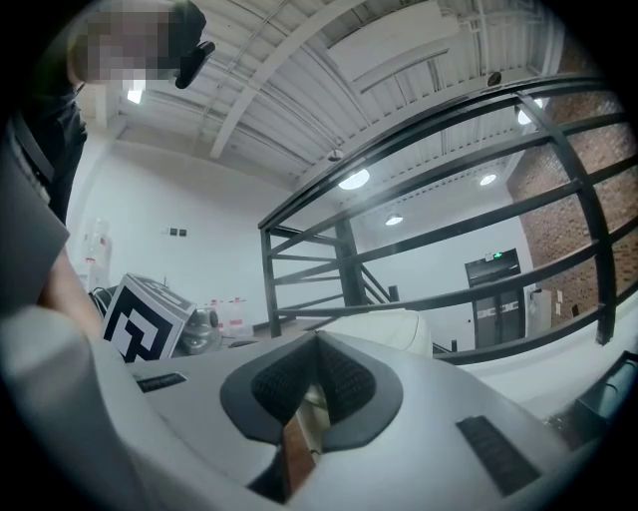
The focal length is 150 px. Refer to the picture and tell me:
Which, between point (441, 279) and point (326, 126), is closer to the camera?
point (326, 126)

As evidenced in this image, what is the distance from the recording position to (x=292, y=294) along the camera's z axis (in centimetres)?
288.9

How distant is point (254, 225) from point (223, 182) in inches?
41.58

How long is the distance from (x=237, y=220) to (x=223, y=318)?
1.694 meters

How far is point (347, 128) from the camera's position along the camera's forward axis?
256.4cm

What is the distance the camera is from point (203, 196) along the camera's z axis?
2.149 meters

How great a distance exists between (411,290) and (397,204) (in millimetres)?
3639

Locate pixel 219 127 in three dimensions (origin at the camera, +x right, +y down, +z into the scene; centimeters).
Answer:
(-185.2, -237.4, 200.0)

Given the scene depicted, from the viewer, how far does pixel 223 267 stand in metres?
2.151

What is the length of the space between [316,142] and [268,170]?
1.335 meters

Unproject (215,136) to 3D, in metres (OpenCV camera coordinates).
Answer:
(-2.012, -2.305, 2.139)

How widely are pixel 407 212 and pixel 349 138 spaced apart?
409.1 centimetres

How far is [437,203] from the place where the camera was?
4.767 meters

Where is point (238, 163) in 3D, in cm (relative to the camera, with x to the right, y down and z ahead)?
(-175.5, -199.5, 276.9)

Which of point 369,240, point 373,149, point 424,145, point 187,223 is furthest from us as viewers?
point 369,240

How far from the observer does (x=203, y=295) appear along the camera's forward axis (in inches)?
71.94

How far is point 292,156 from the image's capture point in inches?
121.55

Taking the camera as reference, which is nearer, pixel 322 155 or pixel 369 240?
pixel 322 155

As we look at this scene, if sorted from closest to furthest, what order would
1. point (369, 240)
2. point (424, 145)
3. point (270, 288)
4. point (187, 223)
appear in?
point (270, 288) < point (187, 223) < point (424, 145) < point (369, 240)

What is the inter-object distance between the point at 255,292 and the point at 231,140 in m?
3.005

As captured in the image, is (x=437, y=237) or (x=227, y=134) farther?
(x=227, y=134)

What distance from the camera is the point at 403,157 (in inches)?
137.11

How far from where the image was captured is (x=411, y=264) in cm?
485.8
